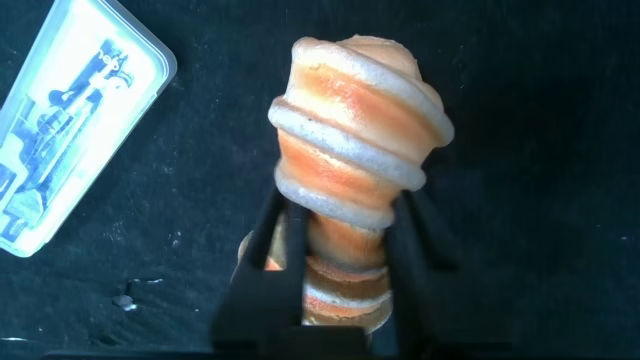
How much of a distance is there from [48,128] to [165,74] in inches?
2.09

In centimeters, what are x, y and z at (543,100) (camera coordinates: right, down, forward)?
(7.4, -2.7, 10.6)

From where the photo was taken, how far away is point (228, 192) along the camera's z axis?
133mm

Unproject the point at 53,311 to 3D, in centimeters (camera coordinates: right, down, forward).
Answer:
(-15.3, 7.4, 18.6)

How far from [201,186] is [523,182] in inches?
4.93

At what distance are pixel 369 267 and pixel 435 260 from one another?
2.7 centimetres

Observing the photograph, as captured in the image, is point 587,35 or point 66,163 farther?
point 66,163

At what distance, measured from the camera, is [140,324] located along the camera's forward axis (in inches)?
7.26

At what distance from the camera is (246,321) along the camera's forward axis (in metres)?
0.065

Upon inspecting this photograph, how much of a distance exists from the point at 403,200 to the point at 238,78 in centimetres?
6.8

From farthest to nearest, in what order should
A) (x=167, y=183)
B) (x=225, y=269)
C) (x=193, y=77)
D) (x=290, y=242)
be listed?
(x=225, y=269)
(x=167, y=183)
(x=193, y=77)
(x=290, y=242)

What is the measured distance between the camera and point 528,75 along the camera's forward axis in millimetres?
102

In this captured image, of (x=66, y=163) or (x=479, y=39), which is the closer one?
(x=479, y=39)

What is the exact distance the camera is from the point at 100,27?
0.101 meters

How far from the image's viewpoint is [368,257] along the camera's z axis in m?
0.101

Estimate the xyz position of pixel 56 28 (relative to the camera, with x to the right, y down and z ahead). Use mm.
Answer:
(-84, -50, 103)

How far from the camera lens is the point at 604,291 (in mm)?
141

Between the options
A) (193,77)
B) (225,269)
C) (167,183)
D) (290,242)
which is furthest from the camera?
(225,269)

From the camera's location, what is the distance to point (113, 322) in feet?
0.609

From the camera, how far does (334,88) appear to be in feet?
0.288

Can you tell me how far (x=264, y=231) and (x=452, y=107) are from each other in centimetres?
7.5

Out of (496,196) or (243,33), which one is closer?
(243,33)
